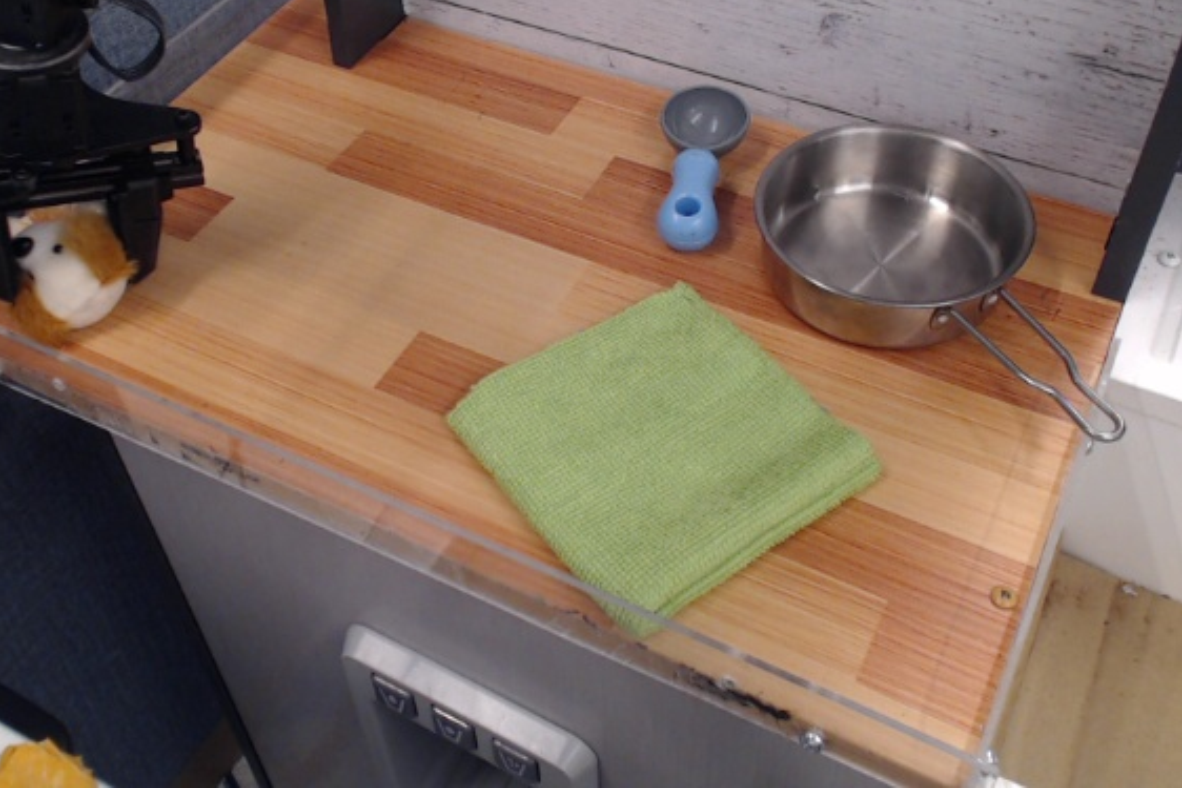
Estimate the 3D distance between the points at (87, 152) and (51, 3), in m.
0.062
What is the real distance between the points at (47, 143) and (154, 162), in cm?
3.9
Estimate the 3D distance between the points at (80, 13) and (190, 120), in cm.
5.5
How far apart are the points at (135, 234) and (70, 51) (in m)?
0.084
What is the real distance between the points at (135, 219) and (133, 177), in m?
0.017
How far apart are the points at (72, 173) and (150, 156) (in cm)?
2.8
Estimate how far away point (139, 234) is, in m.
0.467
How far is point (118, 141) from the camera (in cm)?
44.3
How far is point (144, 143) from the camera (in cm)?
44.7
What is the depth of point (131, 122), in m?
0.451
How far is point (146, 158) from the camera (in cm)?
45.5
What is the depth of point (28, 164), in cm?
43.0
